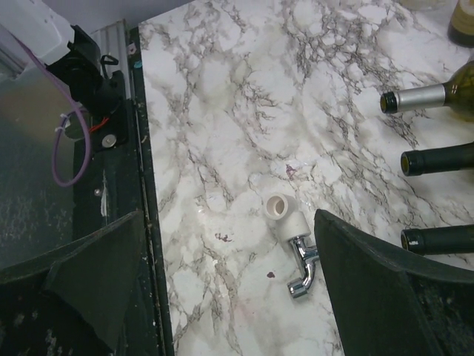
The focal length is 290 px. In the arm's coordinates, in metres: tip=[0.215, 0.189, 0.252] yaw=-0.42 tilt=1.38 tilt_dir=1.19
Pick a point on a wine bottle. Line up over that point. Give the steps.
Wine bottle: at (455, 157)
Where the gripper would land: (278, 288)
Gap right in the image ≈ 0.212 m
Gap up in the image ≈ 0.119 m
Image right, in the arm's axes = (cos(yaw), sin(yaw)) = (cos(-0.42), sin(-0.42)) = (0.913, -0.408)
Image up, in the arm's axes = (-sin(yaw), cos(yaw)) = (0.408, 0.913)
Move = gap right · image right + gap up · image up = 0.212 · (0.913, -0.408) + 0.119 · (0.408, 0.913) = (0.242, 0.022) m
Goal = tip + move = (0.215, 0.189) + (0.242, 0.022) = (0.457, 0.211) m
Length of the move = √(0.242² + 0.022²) = 0.243 m
Lined up before the move (within 0.02 m)? 0.243 ≥ 0.02, so no
